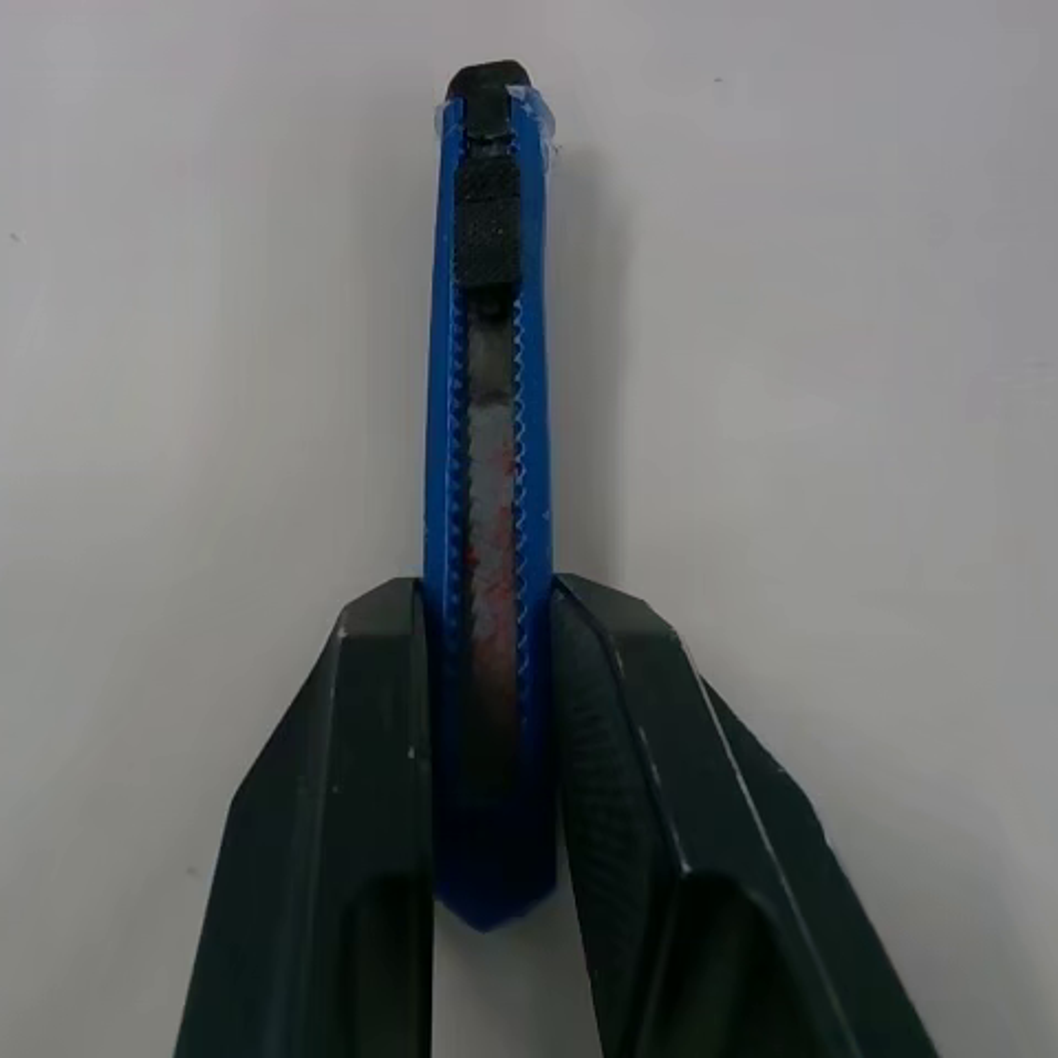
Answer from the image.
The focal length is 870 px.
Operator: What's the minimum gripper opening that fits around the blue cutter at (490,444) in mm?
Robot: 13 millimetres.
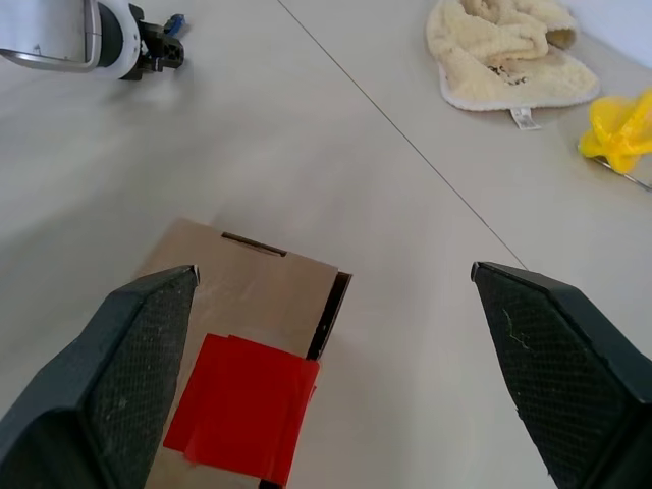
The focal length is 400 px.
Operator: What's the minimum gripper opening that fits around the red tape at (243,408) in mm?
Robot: 44 millimetres.
